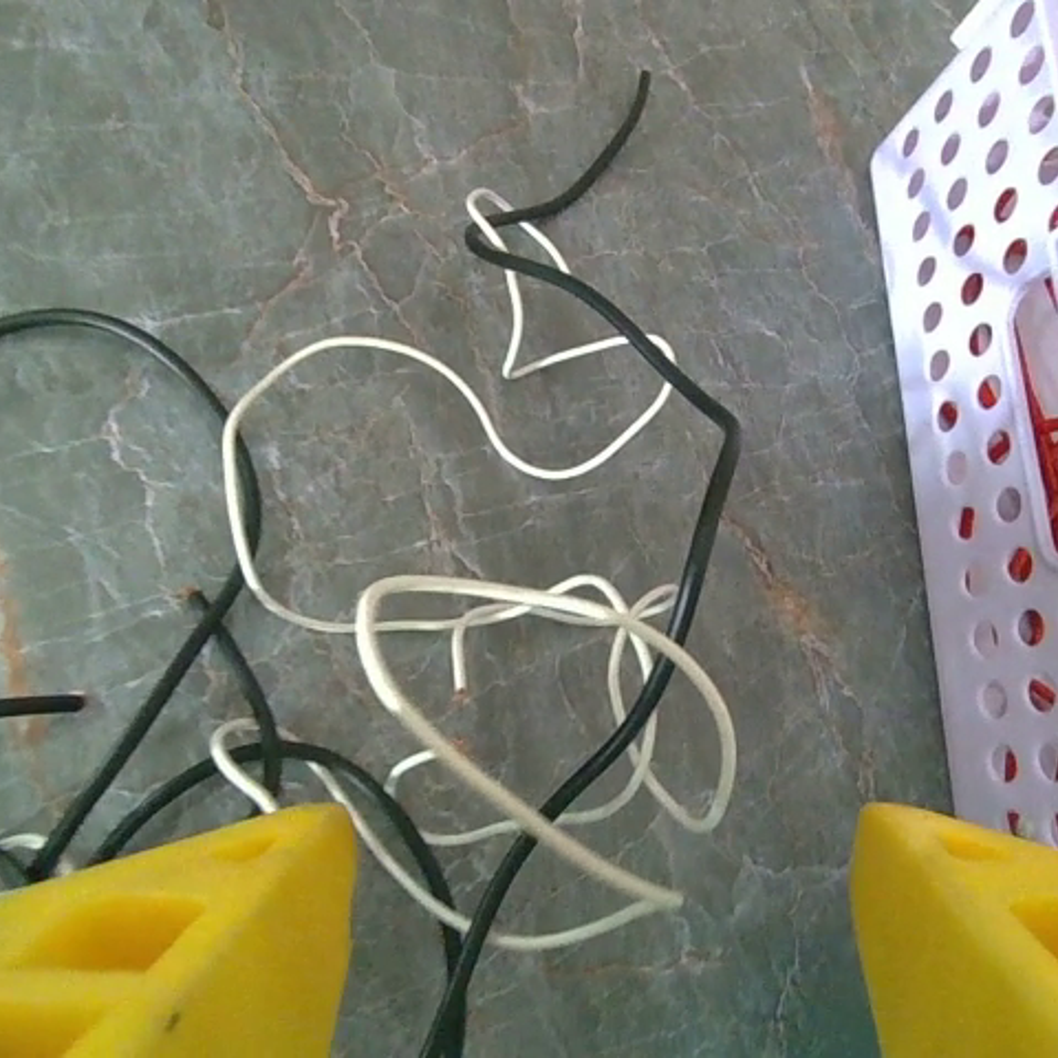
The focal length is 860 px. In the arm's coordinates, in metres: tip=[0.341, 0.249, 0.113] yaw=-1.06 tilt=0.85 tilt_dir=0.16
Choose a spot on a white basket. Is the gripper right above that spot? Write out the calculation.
White basket: at (1043, 82)
Spot straight below the gripper: (439, 833)
Gap right in the image: about 0.114 m
Gap up in the image: about 0.163 m
Image right, in the arm's axes = (cos(yaw), sin(yaw)) = (cos(-1.06), sin(-1.06)) = (0.489, -0.872)
Image up, in the arm's axes = (-sin(yaw), cos(yaw)) = (0.872, 0.489)
Move = gap right * image right + gap up * image up = 0.114 * (0.489, -0.872) + 0.163 * (0.872, 0.489) = (0.198, -0.020) m
New position = tip + move = (0.341, 0.249) + (0.198, -0.020) = (0.539, 0.229) m
Distance to move = sqrt(0.198^2 + (-0.020)^2) = 0.199 m
Lined up (within 0.02 m)? 0.199 >= 0.02, so no
